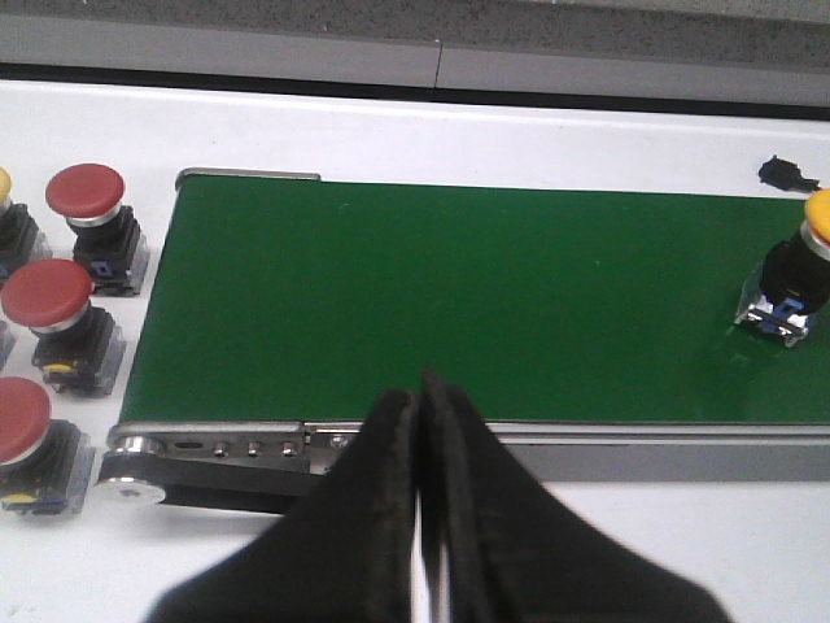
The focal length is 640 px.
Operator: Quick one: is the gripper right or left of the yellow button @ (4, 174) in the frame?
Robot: right
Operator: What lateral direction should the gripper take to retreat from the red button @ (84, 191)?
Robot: right
